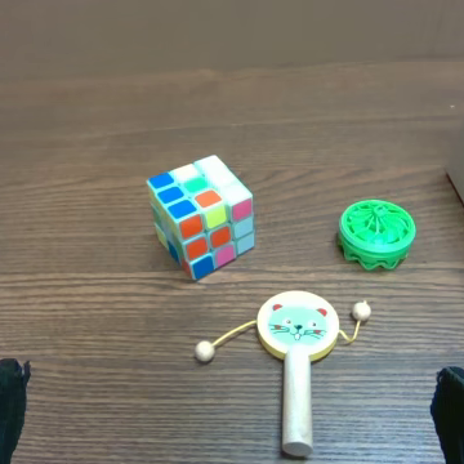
Which side of the cat-face rattle seen at (298, 321), right or left from the camera's view, is nearer to the colour cube seen at (200, 197) for a hand to reach in?
=> Left.
From the camera's perspective, if the gripper moves sideways to knock the green wheel seen at (378, 230) aside, is the gripper side closest to the green wheel seen at (378, 230) its left or right?
=> Right.
To shift the view from the colour cube seen at (200, 197) toward the cat-face rattle seen at (298, 321), should the camera pan left or right?
=> Right.
If the photo is cropped starting at the lower edge, would the cat-face rattle seen at (298, 321) be removed before the colour cube seen at (200, 197)?
=> Yes.
